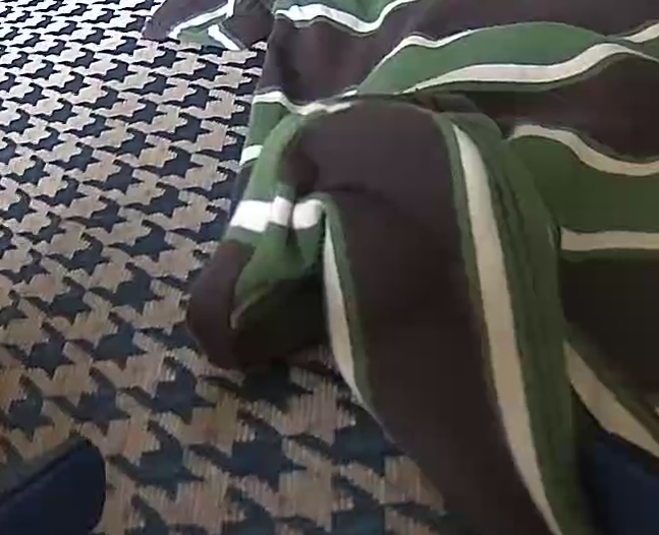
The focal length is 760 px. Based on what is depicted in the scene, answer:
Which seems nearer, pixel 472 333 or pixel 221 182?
pixel 472 333

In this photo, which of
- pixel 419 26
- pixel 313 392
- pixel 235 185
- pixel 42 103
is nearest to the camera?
pixel 313 392

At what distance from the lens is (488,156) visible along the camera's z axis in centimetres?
15.8

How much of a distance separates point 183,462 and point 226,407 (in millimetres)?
18

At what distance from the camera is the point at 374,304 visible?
0.157 meters

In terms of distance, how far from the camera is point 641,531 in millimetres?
109

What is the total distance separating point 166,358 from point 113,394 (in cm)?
1.8

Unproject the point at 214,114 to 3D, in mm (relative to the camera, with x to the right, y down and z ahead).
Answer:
(-45, -60, 292)

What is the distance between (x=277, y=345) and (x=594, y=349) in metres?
0.073

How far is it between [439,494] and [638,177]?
103mm

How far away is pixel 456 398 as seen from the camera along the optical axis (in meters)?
0.148

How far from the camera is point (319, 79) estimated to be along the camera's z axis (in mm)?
279

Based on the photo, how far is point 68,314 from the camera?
0.743 feet

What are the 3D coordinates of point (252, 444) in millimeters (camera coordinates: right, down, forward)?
(-18, 41, 173)

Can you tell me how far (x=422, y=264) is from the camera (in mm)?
153

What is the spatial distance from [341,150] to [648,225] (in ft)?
0.268

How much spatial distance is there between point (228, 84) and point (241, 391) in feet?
0.530

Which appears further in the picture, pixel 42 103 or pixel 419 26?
pixel 42 103

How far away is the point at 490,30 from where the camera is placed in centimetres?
25.4

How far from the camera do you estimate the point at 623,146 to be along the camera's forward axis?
0.203 metres

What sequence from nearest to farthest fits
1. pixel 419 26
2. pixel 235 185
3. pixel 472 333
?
pixel 472 333
pixel 235 185
pixel 419 26

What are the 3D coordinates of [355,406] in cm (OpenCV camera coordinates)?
(0.6, 3.2, 17.3)

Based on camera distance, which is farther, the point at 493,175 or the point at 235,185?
the point at 235,185
